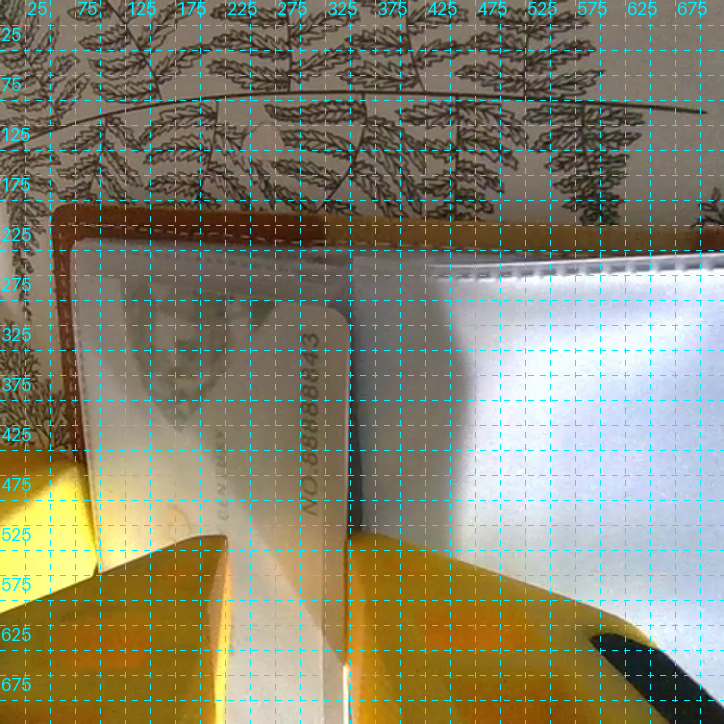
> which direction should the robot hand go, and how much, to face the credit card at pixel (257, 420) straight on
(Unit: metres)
0.004m to the left, 0.017m up
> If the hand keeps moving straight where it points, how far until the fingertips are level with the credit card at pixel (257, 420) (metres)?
0.011m
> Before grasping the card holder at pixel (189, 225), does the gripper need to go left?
Yes
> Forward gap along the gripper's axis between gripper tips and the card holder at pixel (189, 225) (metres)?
0.039m
